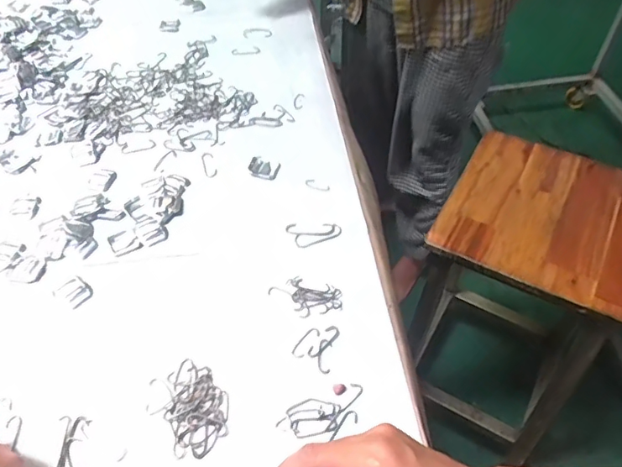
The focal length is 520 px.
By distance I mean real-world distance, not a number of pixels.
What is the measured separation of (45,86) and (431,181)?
30.77 inches

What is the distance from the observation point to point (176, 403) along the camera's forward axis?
447 mm

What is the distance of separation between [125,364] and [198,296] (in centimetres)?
9.1

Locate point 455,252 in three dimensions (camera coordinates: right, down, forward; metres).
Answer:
(0.210, 0.027, 0.755)

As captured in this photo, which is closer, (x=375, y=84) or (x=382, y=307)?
(x=382, y=307)

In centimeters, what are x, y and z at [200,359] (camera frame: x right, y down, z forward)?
(-10.1, 11.4, 47.2)

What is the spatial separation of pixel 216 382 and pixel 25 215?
31.8 cm

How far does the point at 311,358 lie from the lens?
1.550 feet

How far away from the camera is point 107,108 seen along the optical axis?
72.4 centimetres

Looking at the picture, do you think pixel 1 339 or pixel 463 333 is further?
pixel 463 333

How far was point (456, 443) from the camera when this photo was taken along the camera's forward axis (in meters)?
1.20

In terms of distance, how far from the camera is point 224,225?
0.58 metres

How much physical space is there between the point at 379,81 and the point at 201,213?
2.131 ft

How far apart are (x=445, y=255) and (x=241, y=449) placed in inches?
17.75

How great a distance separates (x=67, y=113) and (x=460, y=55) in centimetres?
64.0

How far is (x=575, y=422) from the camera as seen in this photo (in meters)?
1.15

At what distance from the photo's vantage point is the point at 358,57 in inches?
42.67

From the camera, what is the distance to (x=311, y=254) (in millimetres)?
544

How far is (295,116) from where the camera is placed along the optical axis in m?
0.70

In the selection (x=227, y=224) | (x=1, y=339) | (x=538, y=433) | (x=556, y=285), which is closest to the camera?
(x=1, y=339)

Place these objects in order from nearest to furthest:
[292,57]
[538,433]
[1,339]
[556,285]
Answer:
1. [1,339]
2. [556,285]
3. [292,57]
4. [538,433]

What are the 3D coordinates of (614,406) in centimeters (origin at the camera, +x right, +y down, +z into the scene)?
(66.1, 37.6, 113.4)

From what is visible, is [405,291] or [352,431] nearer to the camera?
[352,431]
